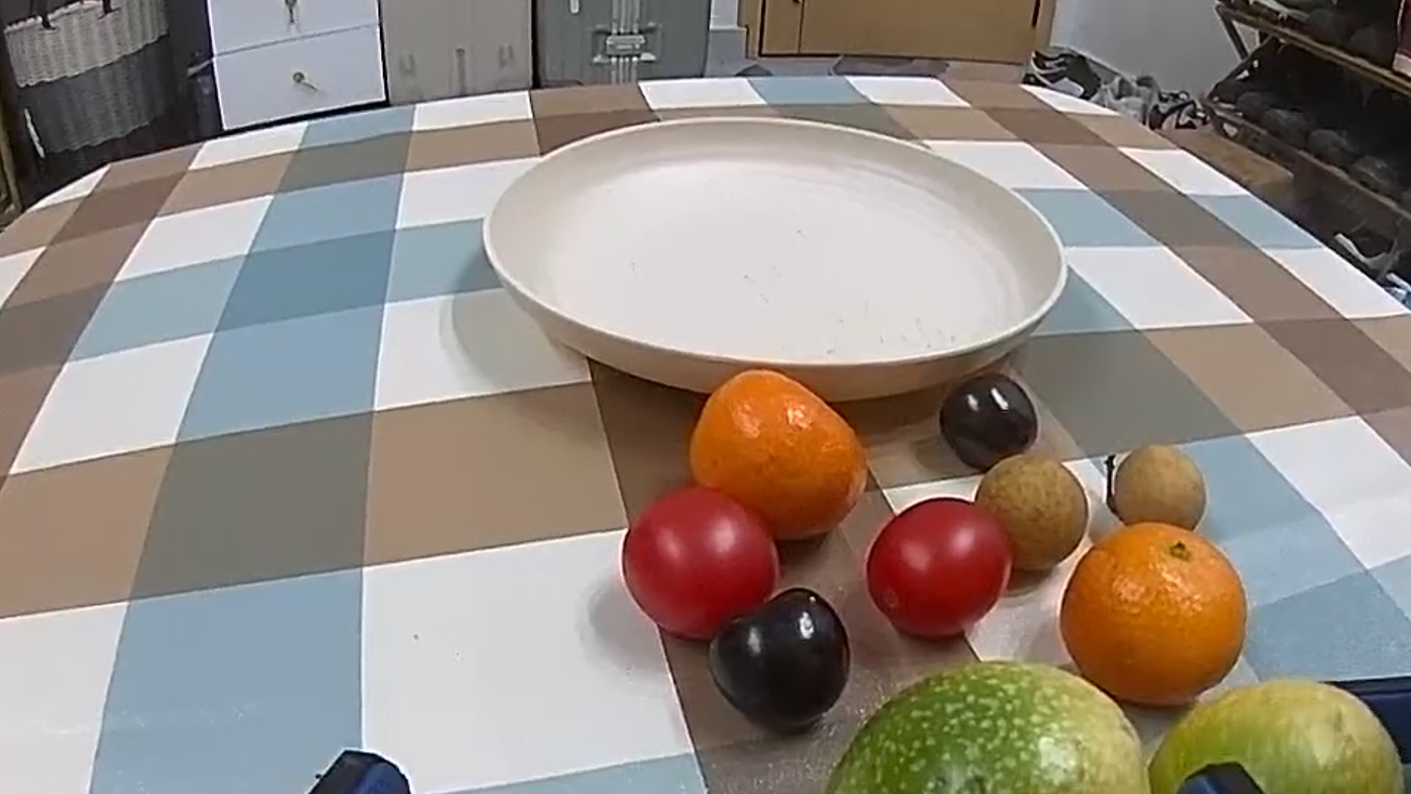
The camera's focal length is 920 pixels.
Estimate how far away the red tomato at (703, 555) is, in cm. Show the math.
Actual size ≈ 3.3 cm
Edge pixels: (635, 600), (758, 520)
Apparent size = √((758 − 635)² + (600 − 520)²) = 147 px
Depth = focal length × actual size ÷ apparent size = 920 × 3.3 ÷ 147 = 20.7 cm
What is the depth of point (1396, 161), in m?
1.42
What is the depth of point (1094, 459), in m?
0.28
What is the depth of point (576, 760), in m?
0.19
